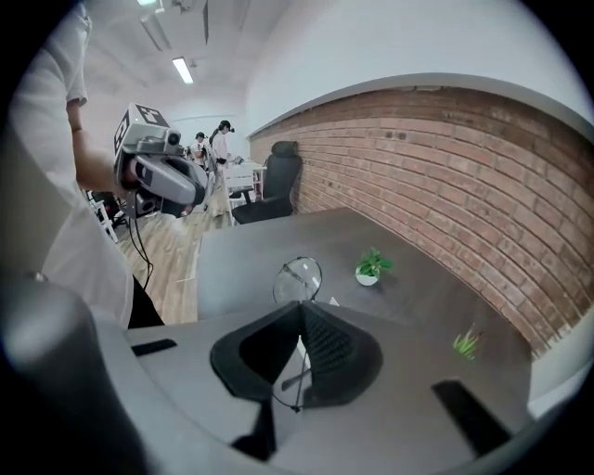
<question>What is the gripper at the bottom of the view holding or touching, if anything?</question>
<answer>It seems to be holding a pair of glasses with thin frames between its black jaws.</answer>
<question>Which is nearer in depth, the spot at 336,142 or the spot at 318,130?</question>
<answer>The spot at 336,142.</answer>
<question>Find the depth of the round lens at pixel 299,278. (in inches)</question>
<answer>5.5 inches.</answer>
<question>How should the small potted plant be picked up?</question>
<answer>Gently, by its white pot</answer>
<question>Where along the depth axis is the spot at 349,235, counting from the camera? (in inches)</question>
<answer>22.8 inches.</answer>
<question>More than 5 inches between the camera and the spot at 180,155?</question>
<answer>Yes.</answer>
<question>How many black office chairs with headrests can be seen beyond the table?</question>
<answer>One</answer>
